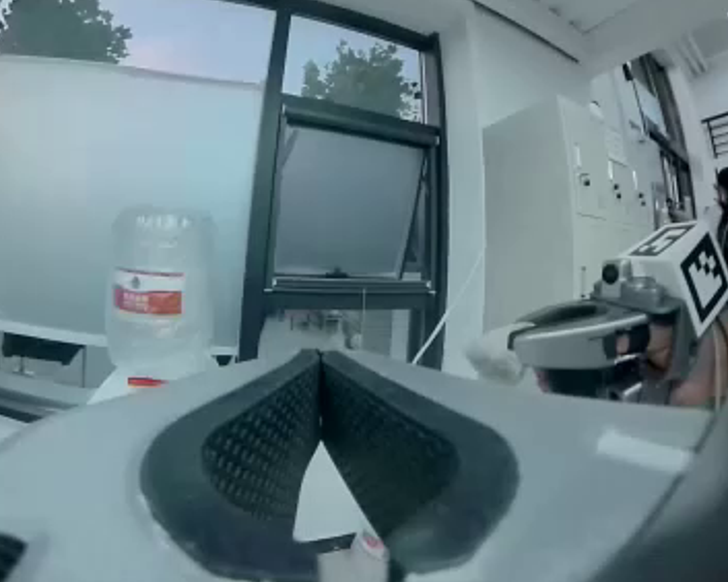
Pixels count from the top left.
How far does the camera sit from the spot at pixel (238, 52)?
3.6ft

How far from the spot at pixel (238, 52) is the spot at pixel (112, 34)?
2.1ft

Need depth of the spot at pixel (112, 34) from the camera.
2.7ft

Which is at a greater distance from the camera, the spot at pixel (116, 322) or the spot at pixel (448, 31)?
the spot at pixel (448, 31)

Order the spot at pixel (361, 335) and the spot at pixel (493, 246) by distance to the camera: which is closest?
the spot at pixel (493, 246)

